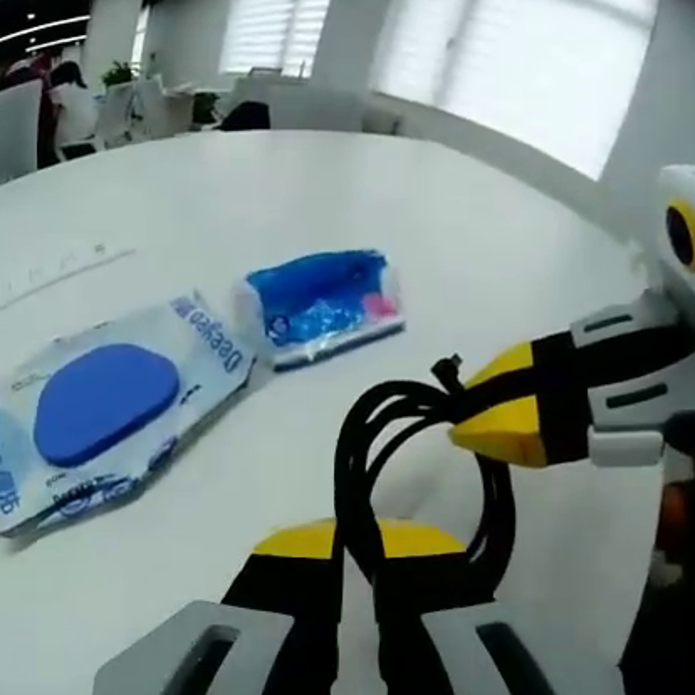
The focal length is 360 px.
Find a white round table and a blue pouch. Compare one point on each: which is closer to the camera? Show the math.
White round table: at (487, 245), depth ≈ 46.6 cm
Blue pouch: at (328, 304), depth ≈ 27.5 cm
Compare the depths: 27.5 < 46.6
Closer: blue pouch
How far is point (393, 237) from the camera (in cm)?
40.3
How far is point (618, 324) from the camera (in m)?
0.151
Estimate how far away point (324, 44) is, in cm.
196.0
